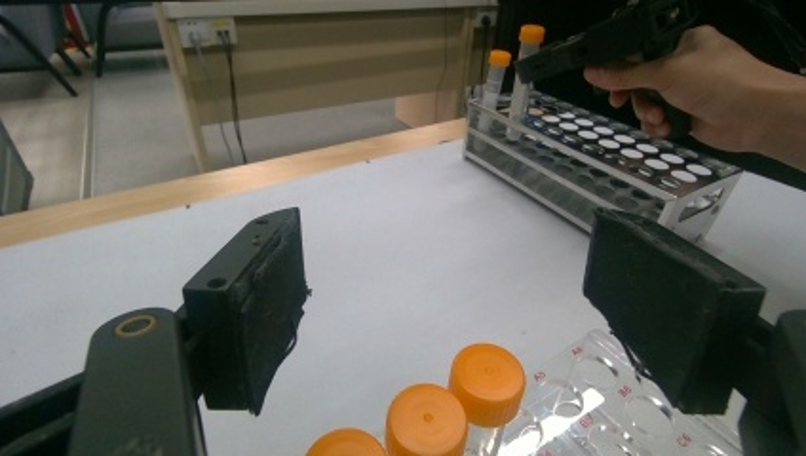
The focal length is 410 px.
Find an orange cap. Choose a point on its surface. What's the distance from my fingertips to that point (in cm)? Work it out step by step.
Where the fingertips would meet: pixel (439, 235), depth ≈ 11.2 cm
Orange cap: pixel (426, 422), depth ≈ 10.4 cm
Ahead = object depth - fingertip depth = 10.4 - 11.2 = -0.8 cm
Right of the fingertips ≈ -0.4 cm
Down from the fingertips ≈ 4.8 cm
Straight-line distance = sqrt(ahead^2 + right^2 + down^2) = sqrt((-0.8)^2 + (-0.4)^2 + 4.8^2) = 4.9 cm
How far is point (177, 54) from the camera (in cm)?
133.5
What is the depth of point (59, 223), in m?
0.40
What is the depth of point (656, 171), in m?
0.33
